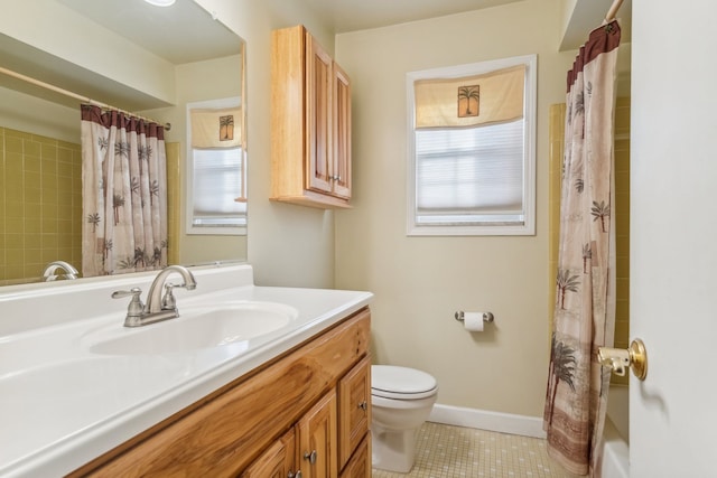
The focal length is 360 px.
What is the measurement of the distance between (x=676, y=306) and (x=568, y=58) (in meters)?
2.01

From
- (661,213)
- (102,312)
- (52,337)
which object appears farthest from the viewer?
(102,312)

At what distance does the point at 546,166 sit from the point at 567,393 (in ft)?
3.96

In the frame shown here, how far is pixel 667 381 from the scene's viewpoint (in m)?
0.53

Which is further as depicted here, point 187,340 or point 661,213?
point 187,340

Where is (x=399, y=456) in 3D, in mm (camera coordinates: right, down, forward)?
(201, 1070, 1771)

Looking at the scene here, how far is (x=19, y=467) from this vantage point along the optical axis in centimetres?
35

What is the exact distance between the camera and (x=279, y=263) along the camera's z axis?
6.00 feet

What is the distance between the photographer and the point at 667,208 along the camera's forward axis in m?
0.54

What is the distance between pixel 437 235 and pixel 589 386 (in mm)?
1092

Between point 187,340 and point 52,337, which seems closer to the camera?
point 52,337

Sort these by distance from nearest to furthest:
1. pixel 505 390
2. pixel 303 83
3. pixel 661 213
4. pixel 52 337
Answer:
pixel 661 213 → pixel 52 337 → pixel 303 83 → pixel 505 390

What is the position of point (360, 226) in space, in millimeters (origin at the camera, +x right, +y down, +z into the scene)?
(11, -83, 2426)

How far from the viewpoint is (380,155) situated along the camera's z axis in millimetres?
2367

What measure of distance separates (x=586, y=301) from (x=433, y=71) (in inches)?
62.5

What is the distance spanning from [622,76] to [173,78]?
7.12 feet

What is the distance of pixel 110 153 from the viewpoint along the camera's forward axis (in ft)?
3.43

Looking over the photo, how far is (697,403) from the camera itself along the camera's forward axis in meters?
0.45

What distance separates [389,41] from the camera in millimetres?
2340

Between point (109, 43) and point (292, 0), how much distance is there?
1.20 m

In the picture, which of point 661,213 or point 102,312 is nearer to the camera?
point 661,213

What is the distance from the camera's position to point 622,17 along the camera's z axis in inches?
71.3

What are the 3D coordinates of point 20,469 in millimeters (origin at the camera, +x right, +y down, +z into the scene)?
(-322, 220, 343)
